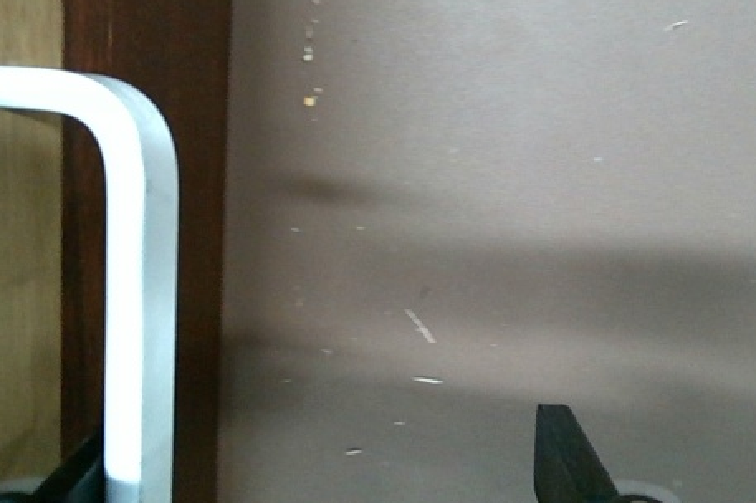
depth of the handle at (138,321)
Use m.
0.113 meters

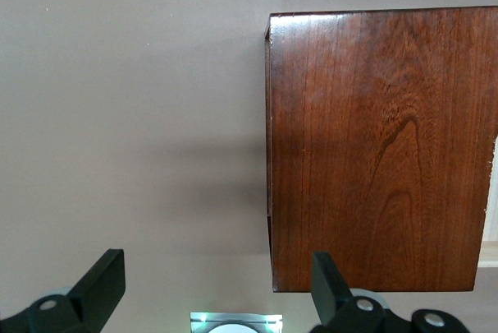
depth of the box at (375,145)
Use m.
0.364 meters

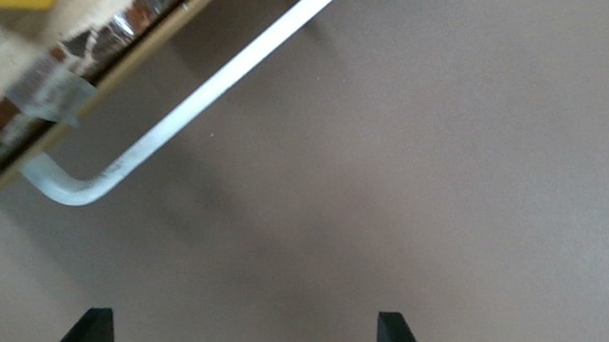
depth of the handle at (211,87)
Use m.
0.188 meters

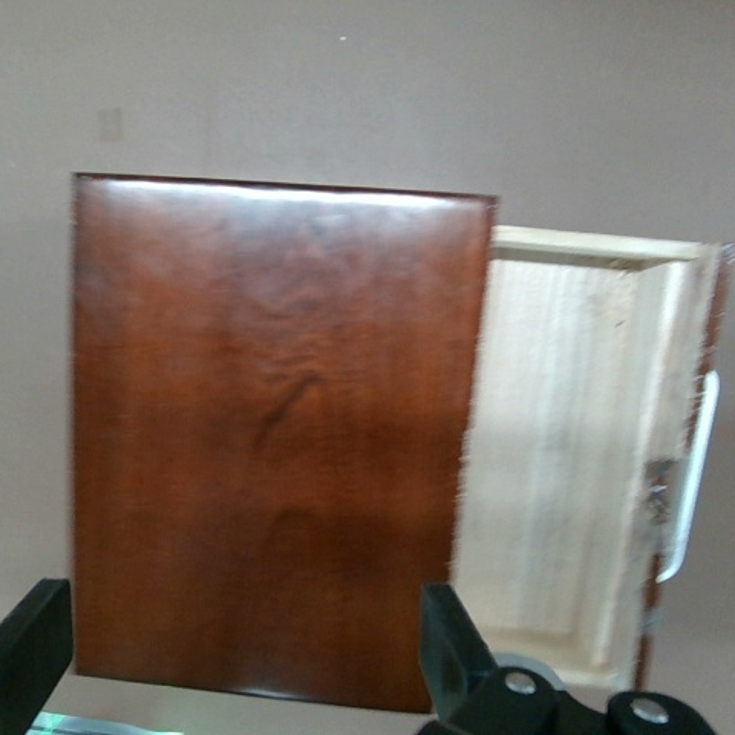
depth of the open drawer at (570,475)
Use m.
0.456 meters

